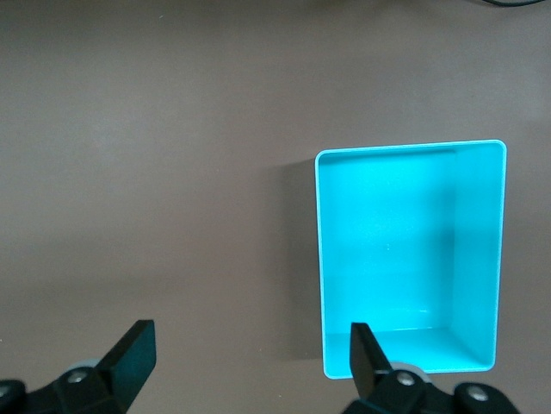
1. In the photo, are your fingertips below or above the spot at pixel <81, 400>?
Above.
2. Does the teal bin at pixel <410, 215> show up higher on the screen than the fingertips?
Yes.
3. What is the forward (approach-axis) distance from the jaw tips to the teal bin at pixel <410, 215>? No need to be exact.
Around 365 mm.
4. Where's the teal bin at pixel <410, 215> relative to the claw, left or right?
Right.
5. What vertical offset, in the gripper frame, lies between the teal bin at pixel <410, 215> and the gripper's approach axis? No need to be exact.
7 mm up.
